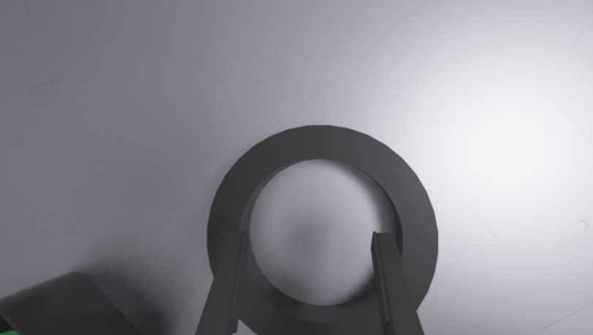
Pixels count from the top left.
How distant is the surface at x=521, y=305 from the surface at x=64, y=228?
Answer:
They're about 24.4 cm apart.
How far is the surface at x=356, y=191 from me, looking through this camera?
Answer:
It's 21.5 cm away.
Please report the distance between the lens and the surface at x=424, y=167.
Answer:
The surface at x=424, y=167 sits about 21.1 cm away.
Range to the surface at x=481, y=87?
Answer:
Close to 20.8 cm.
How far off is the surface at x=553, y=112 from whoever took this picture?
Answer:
About 20.4 cm.
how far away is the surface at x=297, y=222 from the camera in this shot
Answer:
Estimated at 21.9 cm.
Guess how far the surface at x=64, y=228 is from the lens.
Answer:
Roughly 23.4 cm.
